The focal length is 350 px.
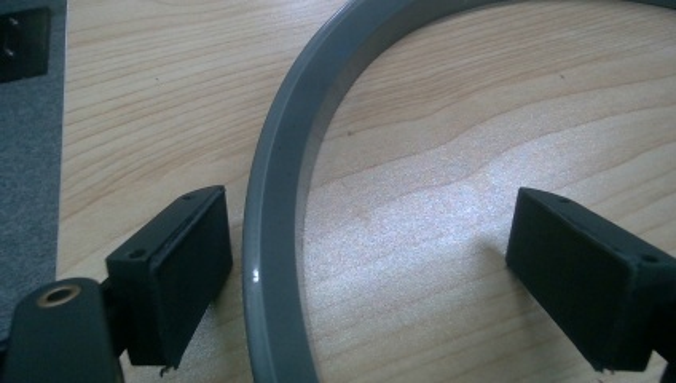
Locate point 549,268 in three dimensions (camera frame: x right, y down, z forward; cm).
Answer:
(4.8, 1.8, 7.7)

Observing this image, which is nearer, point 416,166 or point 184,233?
point 184,233

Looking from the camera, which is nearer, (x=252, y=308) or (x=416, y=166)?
(x=252, y=308)

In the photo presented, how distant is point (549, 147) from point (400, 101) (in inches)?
2.15

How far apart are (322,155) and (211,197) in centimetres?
4.5

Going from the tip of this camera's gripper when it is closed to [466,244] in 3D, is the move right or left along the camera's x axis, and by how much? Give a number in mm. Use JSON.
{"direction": "right", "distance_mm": 29}

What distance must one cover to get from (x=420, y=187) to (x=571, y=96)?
74mm

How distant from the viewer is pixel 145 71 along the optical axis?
136 mm

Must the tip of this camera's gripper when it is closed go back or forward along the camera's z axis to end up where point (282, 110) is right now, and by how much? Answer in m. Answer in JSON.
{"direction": "back", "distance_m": 0.018}

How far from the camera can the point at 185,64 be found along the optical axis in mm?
138

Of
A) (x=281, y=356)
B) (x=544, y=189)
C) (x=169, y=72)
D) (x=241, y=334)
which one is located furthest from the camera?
(x=169, y=72)

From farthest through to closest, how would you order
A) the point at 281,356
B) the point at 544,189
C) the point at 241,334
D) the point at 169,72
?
the point at 169,72 → the point at 544,189 → the point at 241,334 → the point at 281,356

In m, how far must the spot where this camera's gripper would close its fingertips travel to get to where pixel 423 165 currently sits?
0.03

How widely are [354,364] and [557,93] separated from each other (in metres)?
0.12

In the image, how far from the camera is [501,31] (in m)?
0.15

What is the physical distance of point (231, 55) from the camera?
0.460ft

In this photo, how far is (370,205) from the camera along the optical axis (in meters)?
0.11

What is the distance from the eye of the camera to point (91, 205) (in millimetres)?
110

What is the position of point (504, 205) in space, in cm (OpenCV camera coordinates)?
(5.4, 0.5, 11.1)

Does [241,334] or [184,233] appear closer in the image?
[184,233]

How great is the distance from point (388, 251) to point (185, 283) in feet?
0.19

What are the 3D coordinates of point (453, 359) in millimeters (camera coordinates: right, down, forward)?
(31, 45, 91)

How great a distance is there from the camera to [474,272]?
0.10 meters

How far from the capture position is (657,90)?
13.2cm

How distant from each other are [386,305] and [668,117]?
5.00 inches

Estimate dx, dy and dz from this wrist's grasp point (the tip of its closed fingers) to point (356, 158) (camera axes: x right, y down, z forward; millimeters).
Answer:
(-4, -18, 6)

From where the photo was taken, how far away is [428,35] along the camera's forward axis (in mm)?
146
